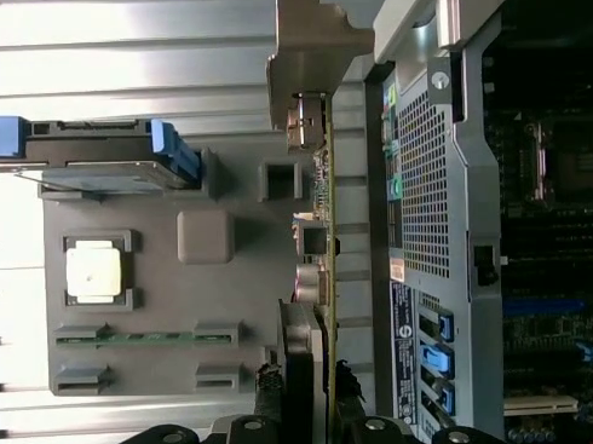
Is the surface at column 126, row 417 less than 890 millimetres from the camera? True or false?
True.
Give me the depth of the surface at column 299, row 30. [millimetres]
120 millimetres.
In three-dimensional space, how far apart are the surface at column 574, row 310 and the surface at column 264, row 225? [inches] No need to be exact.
10 inches.
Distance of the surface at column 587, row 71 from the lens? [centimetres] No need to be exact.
40 centimetres.
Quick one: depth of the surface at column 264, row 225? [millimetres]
398 millimetres.
